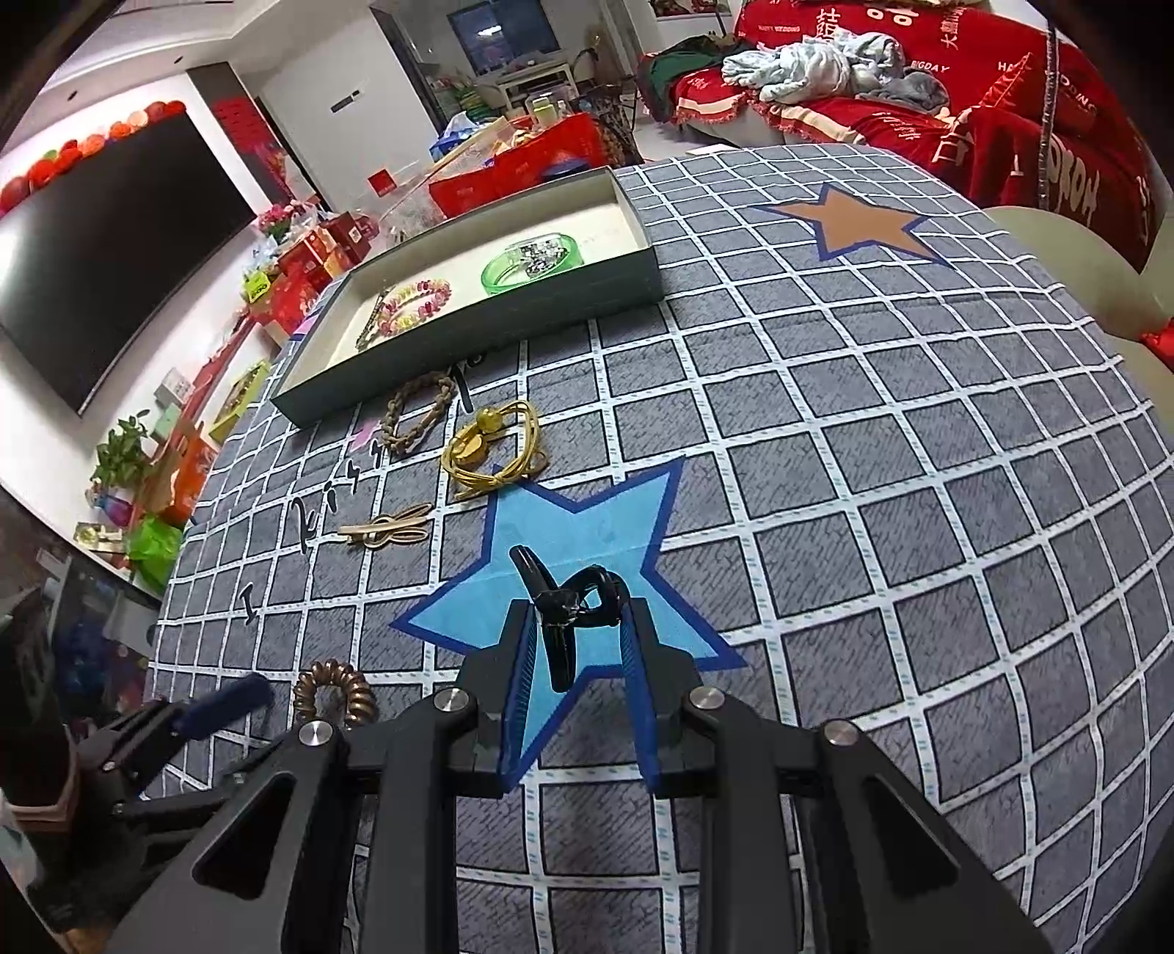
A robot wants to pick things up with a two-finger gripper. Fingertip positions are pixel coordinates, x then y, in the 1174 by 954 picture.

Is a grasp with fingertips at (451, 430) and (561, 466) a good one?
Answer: Yes

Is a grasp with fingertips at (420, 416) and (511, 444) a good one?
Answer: No

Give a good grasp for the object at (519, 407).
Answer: [[435, 494], [558, 404]]

